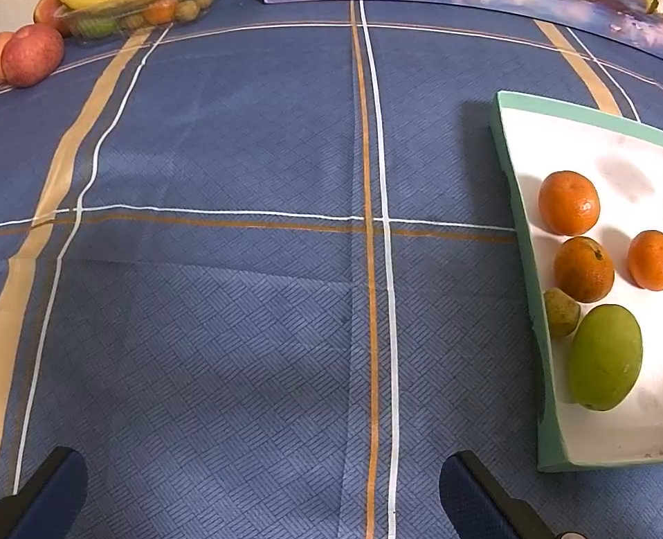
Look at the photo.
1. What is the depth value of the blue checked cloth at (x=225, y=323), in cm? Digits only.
20.8
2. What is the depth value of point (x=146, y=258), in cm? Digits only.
22.8
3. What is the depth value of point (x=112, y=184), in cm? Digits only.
25.8
